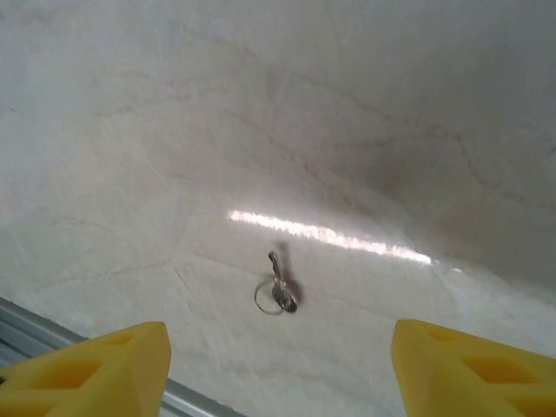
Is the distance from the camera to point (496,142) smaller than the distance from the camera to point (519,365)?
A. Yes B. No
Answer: B
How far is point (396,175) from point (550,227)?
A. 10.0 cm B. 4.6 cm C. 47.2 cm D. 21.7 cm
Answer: B
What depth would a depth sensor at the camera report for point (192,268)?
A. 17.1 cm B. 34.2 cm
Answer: A
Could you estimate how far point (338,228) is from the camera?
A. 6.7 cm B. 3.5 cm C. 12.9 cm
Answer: C
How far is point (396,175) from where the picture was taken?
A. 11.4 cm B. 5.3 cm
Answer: A
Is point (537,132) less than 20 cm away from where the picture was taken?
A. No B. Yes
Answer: B
